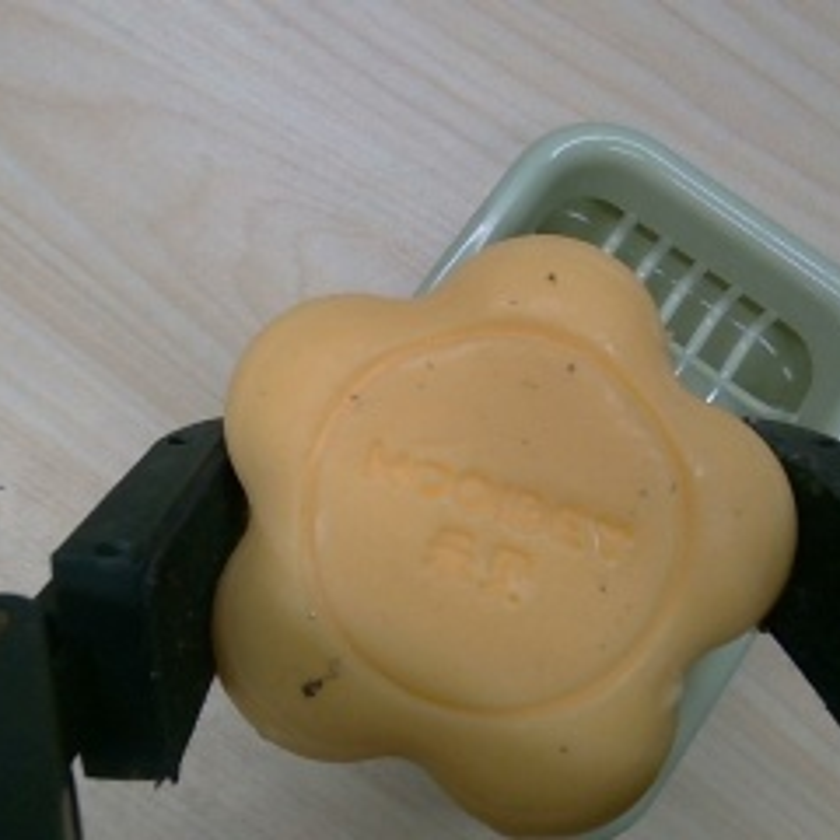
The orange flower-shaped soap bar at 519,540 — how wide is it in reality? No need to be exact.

About 6 cm

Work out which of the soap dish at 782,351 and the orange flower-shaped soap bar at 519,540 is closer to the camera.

The orange flower-shaped soap bar

